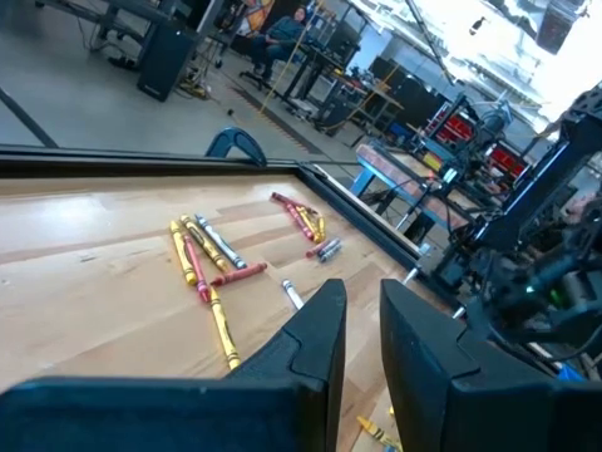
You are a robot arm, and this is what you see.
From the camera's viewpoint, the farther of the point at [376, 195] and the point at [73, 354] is the point at [376, 195].
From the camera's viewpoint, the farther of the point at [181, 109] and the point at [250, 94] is the point at [250, 94].
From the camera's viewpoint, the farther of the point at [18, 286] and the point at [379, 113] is the point at [379, 113].
